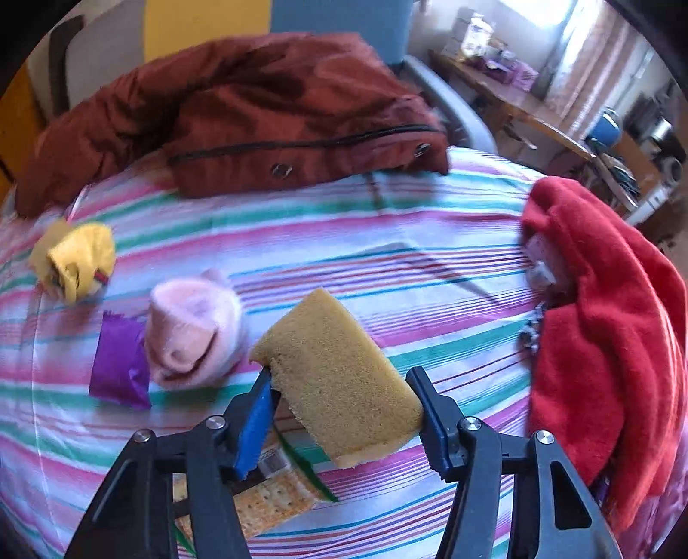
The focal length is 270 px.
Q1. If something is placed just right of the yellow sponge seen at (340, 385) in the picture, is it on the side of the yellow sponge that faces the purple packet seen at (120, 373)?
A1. no

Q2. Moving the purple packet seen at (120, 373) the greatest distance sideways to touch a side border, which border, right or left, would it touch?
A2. right

